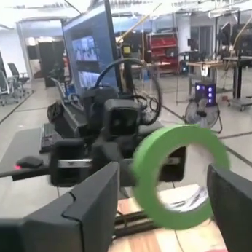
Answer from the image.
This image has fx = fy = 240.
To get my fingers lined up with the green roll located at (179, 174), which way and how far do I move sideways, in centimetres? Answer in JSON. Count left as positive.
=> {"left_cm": -4.6}
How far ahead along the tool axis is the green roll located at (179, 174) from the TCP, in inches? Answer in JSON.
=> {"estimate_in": 8.6}
